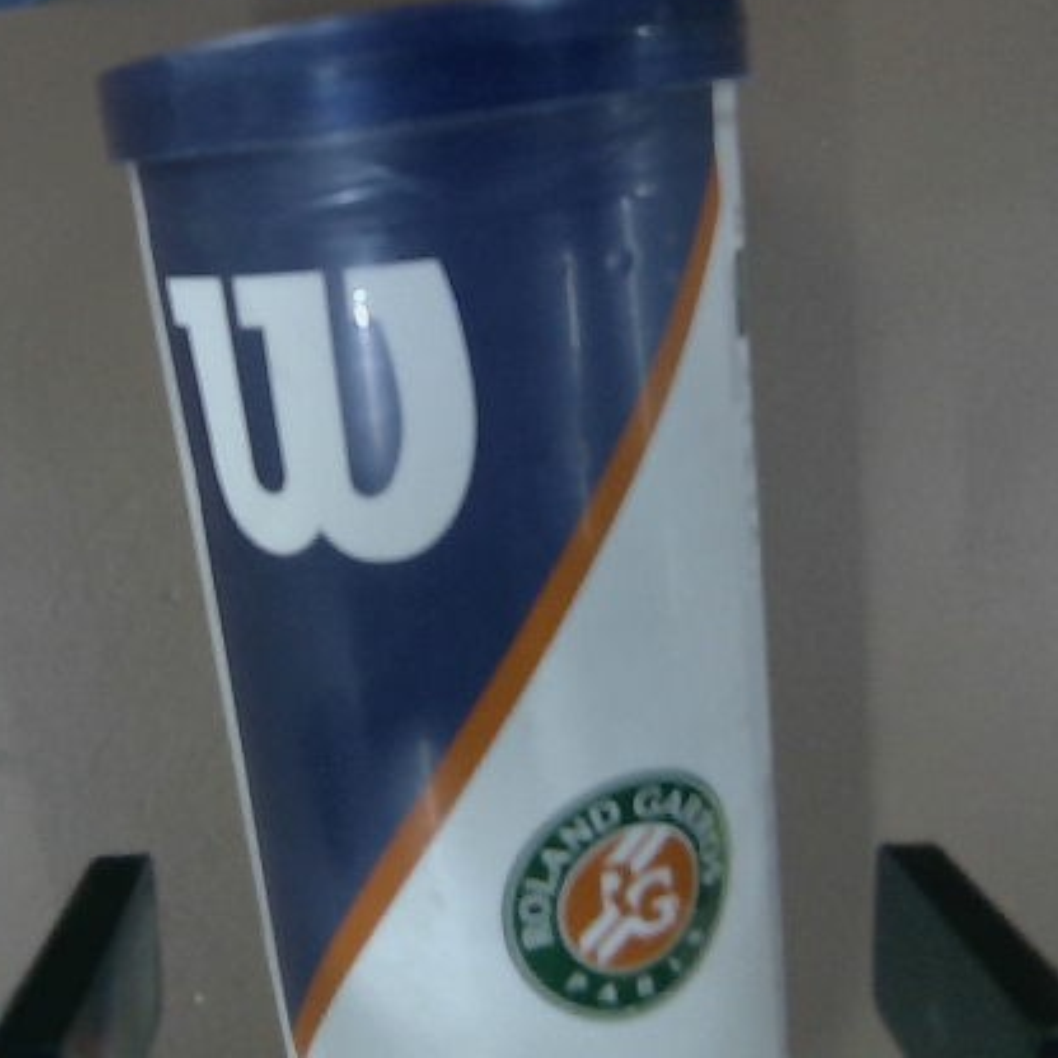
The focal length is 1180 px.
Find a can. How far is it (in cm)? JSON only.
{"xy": [446, 230], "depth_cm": 11.5}
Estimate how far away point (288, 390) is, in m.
0.12
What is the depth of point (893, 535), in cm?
20.4
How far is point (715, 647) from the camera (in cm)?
13.8
